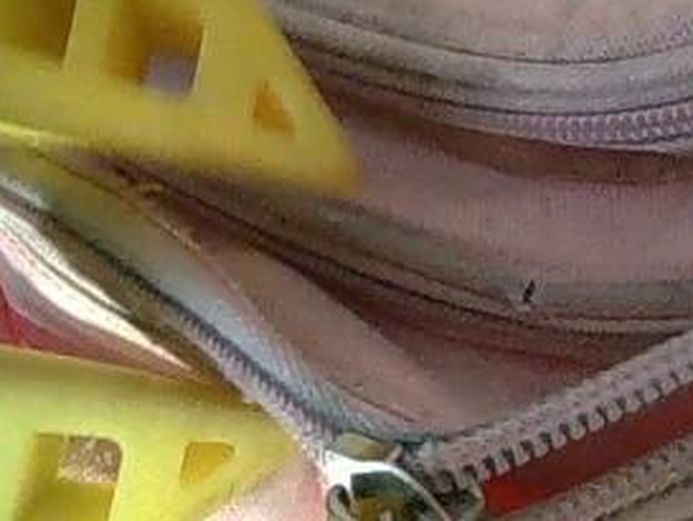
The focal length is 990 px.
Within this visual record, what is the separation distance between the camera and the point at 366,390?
9.8 cm

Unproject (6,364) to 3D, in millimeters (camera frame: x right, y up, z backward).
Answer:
(-34, -10, -101)

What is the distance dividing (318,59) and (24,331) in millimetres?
57

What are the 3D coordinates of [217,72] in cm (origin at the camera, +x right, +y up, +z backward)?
(-1.4, 2.0, -10.6)

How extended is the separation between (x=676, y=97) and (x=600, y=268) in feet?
0.074

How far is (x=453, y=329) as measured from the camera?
0.131 m

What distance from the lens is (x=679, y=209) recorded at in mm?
122

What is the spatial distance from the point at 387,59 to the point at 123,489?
0.066m

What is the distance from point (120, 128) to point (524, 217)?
54 mm

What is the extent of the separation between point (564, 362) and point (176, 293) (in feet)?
0.161

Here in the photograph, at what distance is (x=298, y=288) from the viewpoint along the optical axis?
0.120 metres

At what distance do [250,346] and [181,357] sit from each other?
0.71 inches

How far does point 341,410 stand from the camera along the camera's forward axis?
0.306 ft

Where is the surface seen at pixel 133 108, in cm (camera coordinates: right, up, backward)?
(-2.2, 1.6, -10.2)

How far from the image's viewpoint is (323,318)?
0.114m

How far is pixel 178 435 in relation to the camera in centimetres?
10.5

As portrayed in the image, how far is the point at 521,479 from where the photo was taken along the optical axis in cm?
9.2

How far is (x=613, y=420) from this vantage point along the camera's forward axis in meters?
0.090
